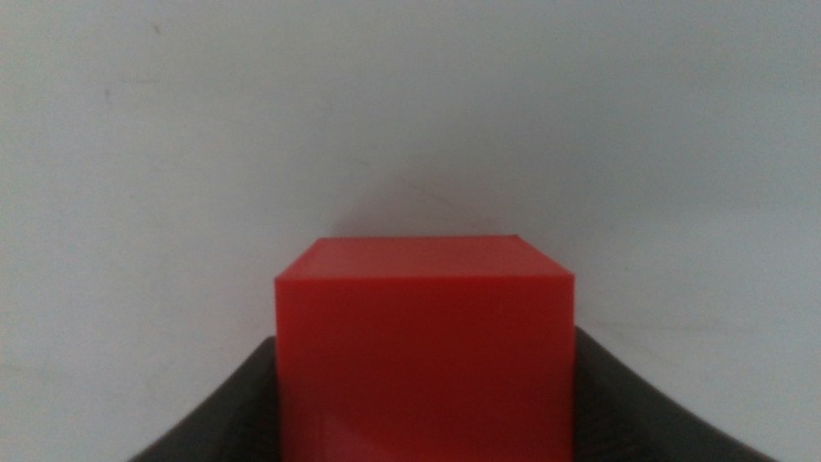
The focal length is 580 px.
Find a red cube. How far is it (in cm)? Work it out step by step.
Position in the image: (426, 320)
Edges: (277, 351), (573, 348)
Size in the image = sqrt((573 - 277)^2 + (351 - 348)^2) = 296 px
Real size: about 5.2 cm
Distance from the camera = focal length * real size / size in the image = 580 * 5.2 / 296 = 10.2 cm
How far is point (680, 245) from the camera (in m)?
0.158
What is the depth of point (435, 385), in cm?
9.9
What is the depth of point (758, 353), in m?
0.161
